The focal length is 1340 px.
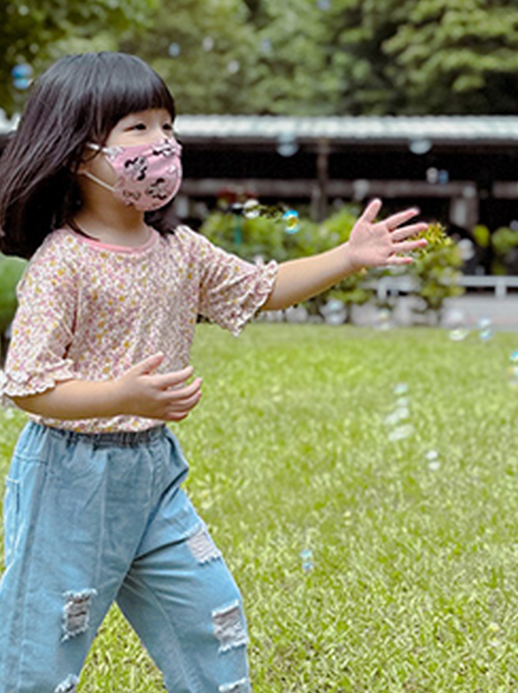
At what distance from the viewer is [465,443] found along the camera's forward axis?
694 cm

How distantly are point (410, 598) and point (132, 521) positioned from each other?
1865 millimetres

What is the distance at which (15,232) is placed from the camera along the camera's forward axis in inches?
98.6

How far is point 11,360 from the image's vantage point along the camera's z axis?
2.36 metres

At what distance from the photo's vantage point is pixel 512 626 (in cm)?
392

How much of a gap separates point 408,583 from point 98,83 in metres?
2.42

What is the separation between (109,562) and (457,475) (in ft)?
12.4

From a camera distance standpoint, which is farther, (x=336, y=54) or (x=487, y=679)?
(x=336, y=54)

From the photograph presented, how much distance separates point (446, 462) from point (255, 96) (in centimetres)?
2524

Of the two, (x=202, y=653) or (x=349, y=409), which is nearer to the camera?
(x=202, y=653)

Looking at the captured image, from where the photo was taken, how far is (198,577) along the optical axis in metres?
2.59

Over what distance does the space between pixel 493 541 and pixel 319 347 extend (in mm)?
7208

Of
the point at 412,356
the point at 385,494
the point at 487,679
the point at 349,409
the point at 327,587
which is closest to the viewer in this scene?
the point at 487,679

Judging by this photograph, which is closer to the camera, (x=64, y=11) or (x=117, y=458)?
(x=117, y=458)

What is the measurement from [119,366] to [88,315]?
11 centimetres

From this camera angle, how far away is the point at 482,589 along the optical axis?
4.27 meters

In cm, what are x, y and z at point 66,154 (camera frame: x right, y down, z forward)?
(-35, -35, 242)

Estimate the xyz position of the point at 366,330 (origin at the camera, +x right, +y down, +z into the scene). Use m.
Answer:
(1.15, -0.18, 14.46)

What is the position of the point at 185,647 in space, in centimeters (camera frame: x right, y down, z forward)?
(-14, 57, 263)

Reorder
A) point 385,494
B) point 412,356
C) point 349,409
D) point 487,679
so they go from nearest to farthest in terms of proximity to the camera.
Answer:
1. point 487,679
2. point 385,494
3. point 349,409
4. point 412,356

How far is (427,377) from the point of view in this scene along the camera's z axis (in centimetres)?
991

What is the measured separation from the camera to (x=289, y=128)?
2038cm

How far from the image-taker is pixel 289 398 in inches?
337
